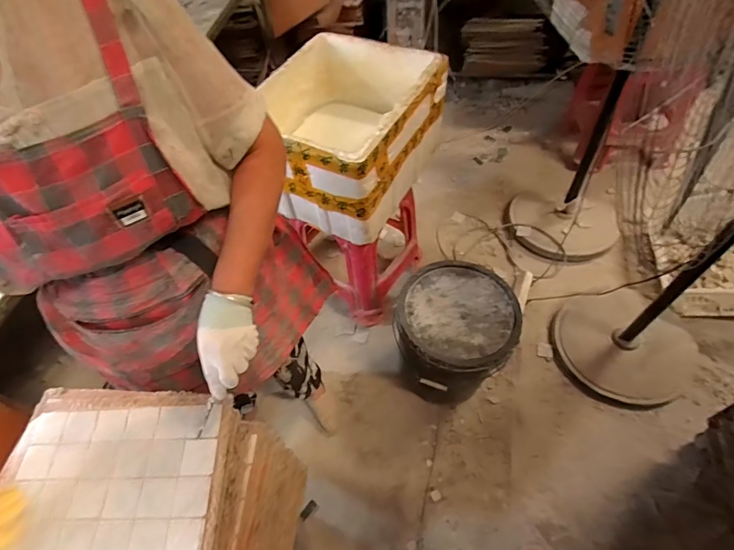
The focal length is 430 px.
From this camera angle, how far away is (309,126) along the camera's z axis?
1261 millimetres

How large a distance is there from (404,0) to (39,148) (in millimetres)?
2094

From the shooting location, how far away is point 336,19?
222.2 cm

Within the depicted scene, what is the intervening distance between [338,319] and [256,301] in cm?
89.8

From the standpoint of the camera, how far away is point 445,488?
1.247 m

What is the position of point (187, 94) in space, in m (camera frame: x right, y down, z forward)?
(-0.228, -0.229, 0.520)

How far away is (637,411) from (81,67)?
1602 mm

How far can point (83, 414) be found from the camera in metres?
0.646

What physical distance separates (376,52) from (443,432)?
1169 millimetres

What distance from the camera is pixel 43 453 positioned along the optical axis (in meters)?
0.611

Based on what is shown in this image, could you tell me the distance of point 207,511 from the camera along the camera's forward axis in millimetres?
561

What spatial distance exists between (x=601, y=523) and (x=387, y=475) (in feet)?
1.938

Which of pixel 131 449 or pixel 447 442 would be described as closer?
pixel 131 449

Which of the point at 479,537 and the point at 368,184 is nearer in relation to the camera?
the point at 368,184

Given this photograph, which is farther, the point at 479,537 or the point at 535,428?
the point at 535,428

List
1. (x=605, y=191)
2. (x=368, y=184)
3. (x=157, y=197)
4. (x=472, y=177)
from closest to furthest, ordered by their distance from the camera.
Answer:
(x=157, y=197) < (x=368, y=184) < (x=605, y=191) < (x=472, y=177)

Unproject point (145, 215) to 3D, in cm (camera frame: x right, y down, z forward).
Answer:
(-27.5, -7.4, 50.6)

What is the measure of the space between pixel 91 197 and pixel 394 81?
998 millimetres

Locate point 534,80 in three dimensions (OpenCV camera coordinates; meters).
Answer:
(0.860, -1.015, 2.289)

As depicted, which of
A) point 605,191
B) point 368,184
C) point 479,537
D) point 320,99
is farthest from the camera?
point 605,191

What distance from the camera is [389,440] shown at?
1.359 m

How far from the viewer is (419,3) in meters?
2.066

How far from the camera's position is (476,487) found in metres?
1.227
